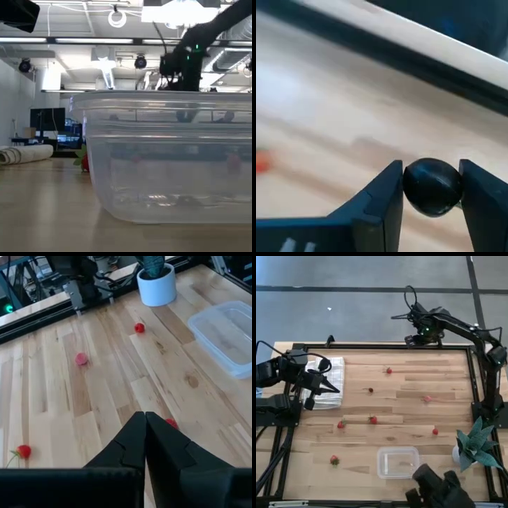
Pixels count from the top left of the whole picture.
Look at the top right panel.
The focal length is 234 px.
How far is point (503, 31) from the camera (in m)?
0.22
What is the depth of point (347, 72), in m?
0.22
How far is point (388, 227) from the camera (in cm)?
6.6
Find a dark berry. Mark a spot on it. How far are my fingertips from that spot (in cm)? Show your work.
Where the fingertips would meet: pixel (431, 171), depth ~ 10.9 cm
Dark berry: pixel (430, 188), depth ~ 9.3 cm
Forward = object depth - fingertip depth = 9.3 - 10.9 = -1.6 cm
Right of the fingertips ~ -0.2 cm
Down from the fingertips ~ 0.4 cm
Straight-line distance = sqrt(forward**2 + right**2 + down**2) = sqrt((-1.6)**2 + (-0.2)**2 + 0.4**2) = 1.7 cm
